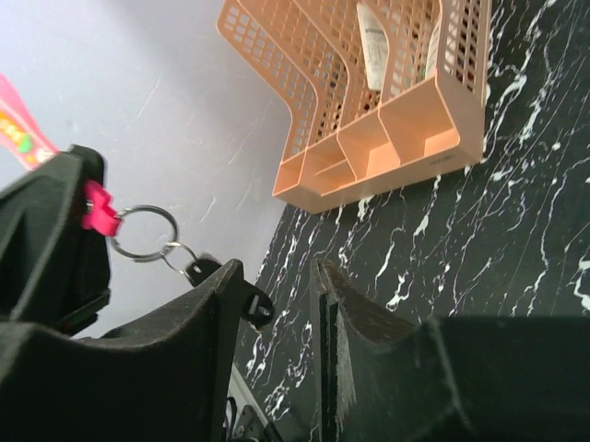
Could you work out how far sideways the hand must move to line up with the orange slotted organiser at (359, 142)?
right 10.4 cm
Determine the axial distance between the fingertips and the orange slotted organiser.
roughly 33.1 cm
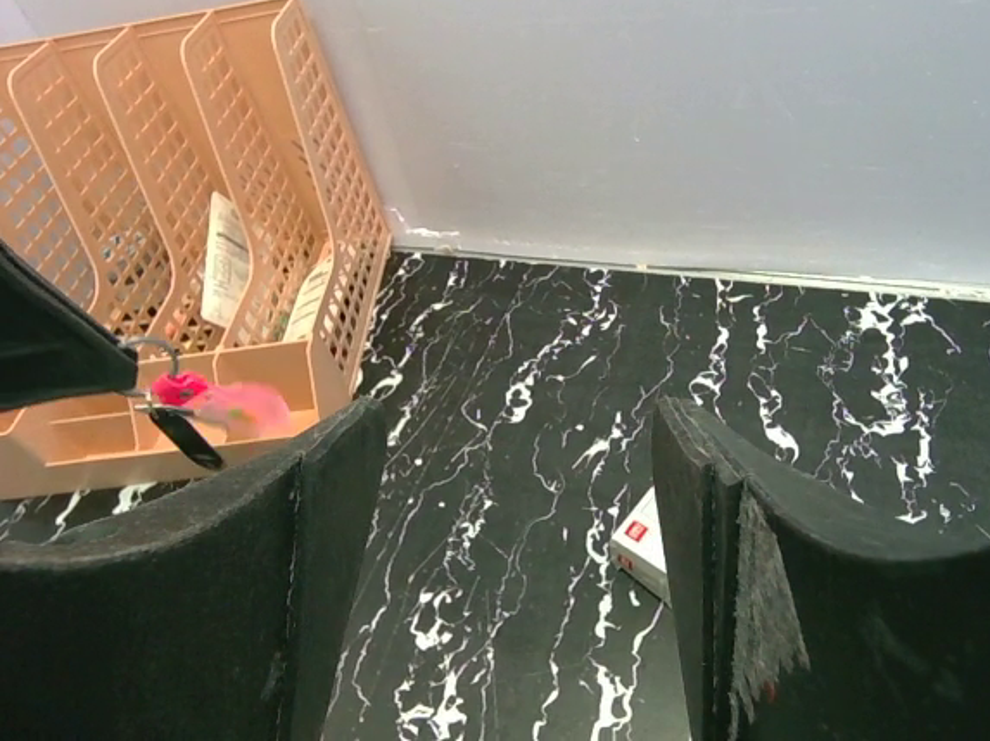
Could you work out how far sideways the hand must move to line up with the small white box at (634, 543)?
right 6.2 cm
Determine the axial distance between the fingertips and the black tag.
roughly 8.9 cm
